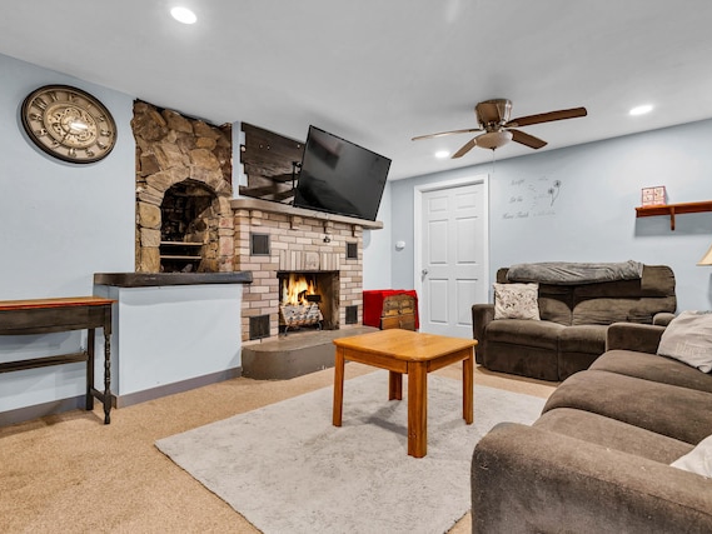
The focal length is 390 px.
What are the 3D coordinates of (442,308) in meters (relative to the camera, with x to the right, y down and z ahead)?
(1.18, 0.56, 5.20)

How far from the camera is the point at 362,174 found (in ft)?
13.5

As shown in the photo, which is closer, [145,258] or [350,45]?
[350,45]

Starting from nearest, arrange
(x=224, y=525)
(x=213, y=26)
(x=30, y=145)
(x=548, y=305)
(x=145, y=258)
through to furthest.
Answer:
1. (x=224, y=525)
2. (x=213, y=26)
3. (x=30, y=145)
4. (x=145, y=258)
5. (x=548, y=305)

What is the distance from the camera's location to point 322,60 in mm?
2487

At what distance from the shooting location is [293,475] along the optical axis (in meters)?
1.77

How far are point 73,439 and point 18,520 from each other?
0.77 metres

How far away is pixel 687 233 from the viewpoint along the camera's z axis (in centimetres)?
347

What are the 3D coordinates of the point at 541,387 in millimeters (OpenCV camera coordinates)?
(1508, 977, 3098)

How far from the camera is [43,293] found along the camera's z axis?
259 centimetres

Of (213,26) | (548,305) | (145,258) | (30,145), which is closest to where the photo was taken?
(213,26)

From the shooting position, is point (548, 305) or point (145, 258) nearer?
point (145, 258)

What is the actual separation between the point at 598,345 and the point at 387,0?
9.29 feet

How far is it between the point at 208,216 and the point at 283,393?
69.6 inches

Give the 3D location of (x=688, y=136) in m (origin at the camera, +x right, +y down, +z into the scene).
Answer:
(3.04, -1.19, 3.45)

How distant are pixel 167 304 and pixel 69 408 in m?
0.90

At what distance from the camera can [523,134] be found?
300cm

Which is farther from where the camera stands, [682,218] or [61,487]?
[682,218]

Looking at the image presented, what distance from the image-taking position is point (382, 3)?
193cm

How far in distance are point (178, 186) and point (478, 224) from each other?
344 centimetres

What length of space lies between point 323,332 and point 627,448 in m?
3.26

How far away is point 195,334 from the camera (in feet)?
10.3

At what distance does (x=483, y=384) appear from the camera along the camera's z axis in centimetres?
315
